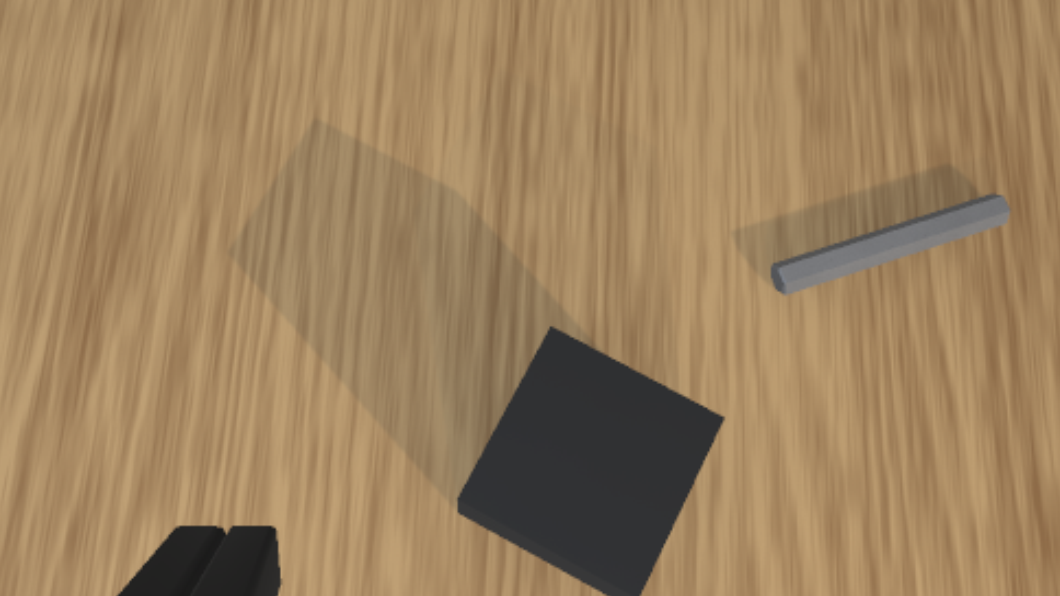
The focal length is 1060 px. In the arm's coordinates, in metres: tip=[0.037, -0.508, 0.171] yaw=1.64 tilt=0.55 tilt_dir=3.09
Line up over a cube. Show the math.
Cube: at (590, 465)
Going straight down, the gripper lands at: (358, 572)
Gap right in the image ≈ 0.057 m
Gap up in the image ≈ 0.023 m
Image right, in the arm's axes = (cos(yaw), sin(yaw)) = (cos(1.64), sin(1.64)) = (-0.069, 0.998)
Image up, in the arm's axes = (-sin(yaw), cos(yaw)) = (-0.998, -0.069)
Move = gap right × image right + gap up × image up = 0.057 × (-0.069, 0.998) + 0.023 × (-0.998, -0.069) = (-0.027, 0.055) m
New position = tip + move = (0.037, -0.508) + (-0.027, 0.055) = (0.010, -0.453) m
Distance to move = √((-0.027)² + 0.055²) = 0.061 m
Lined up already (within 0.02 m)? 0.061 ≥ 0.02, so no
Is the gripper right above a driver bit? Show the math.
Driver bit: at (890, 244)
Going straight down, the gripper lands at: (358, 572)
Gap right in the image ≈ 0.150 m
Gap up in the image ≈ 0.090 m
Image right, in the arm's axes = (cos(yaw), sin(yaw)) = (cos(1.64), sin(1.64)) = (-0.069, 0.998)
Image up, in the arm's axes = (-sin(yaw), cos(yaw)) = (-0.998, -0.069)
Move = gap right × image right + gap up × image up = 0.150 × (-0.069, 0.998) + 0.090 × (-0.998, -0.069) = (-0.100, 0.143) m
New position = tip + move = (0.037, -0.508) + (-0.100, 0.143) = (-0.063, -0.365) m
Distance to move = √((-0.100)² + 0.143²) = 0.174 m
Lined up (within 0.02 m)? 0.174 ≥ 0.02, so no
